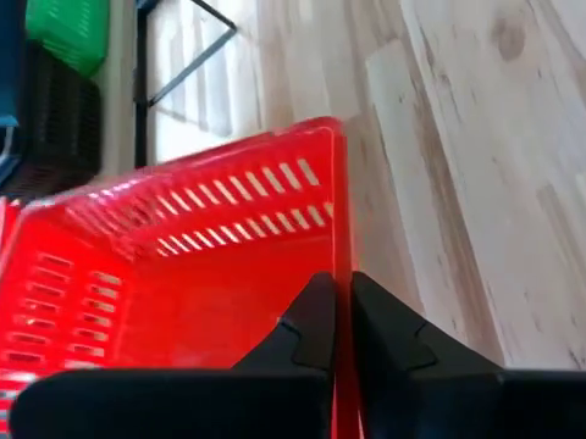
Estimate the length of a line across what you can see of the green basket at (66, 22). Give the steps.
Actual size ≈ 6.1 cm
Edges: (33, 39), (106, 39)
Size in the image = 106 - 33 = 73 px
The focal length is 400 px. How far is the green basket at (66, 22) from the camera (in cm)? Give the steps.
Depth = focal length · actual size / size in the image = 400 · 6.1 / 73 = 33.4 cm
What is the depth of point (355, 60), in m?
0.366
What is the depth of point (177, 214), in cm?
15.5
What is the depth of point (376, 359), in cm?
7.4
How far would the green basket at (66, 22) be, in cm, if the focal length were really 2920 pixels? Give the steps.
Depth = focal length · actual size / size in the image = 2920 · 6.1 / 73 = 244.0 cm
